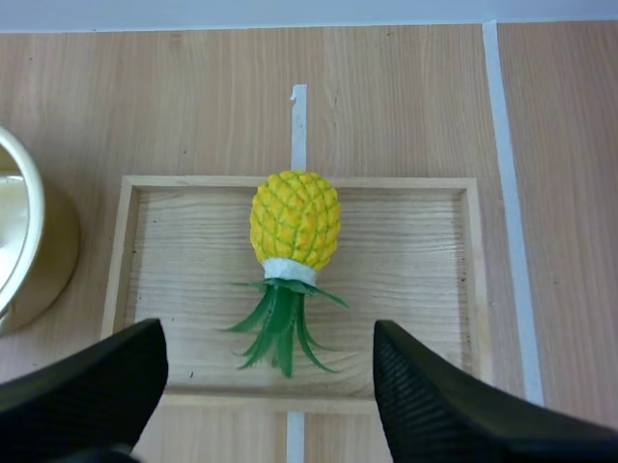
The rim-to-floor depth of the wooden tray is 0.015 metres.
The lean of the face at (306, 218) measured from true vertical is 70 deg.
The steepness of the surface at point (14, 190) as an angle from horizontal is 6 deg.
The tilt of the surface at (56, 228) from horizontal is 76 deg.
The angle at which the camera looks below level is 77 deg.
